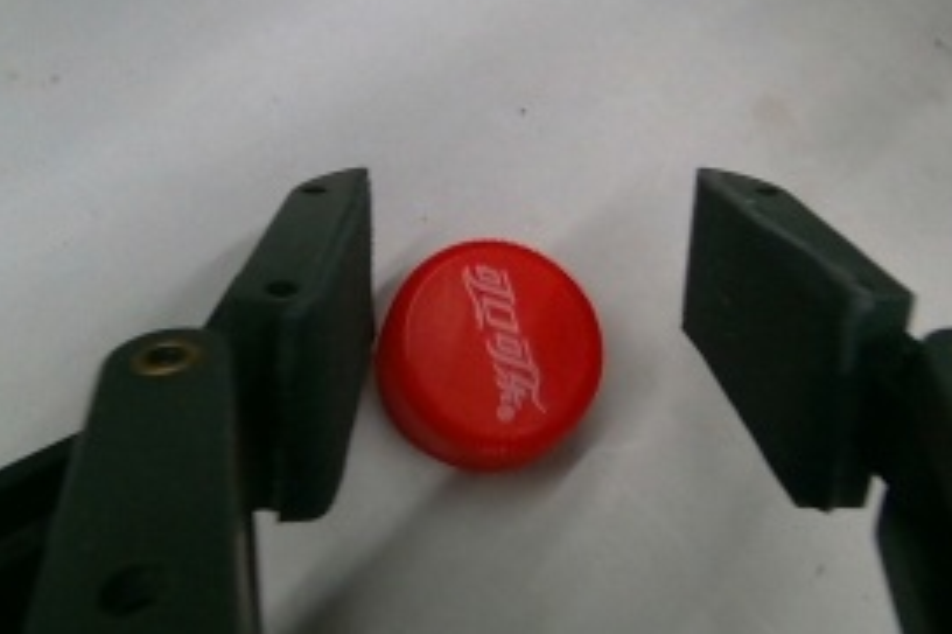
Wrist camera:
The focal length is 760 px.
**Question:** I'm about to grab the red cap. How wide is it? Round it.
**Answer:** 3 cm

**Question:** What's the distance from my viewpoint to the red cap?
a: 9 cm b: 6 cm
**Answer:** a

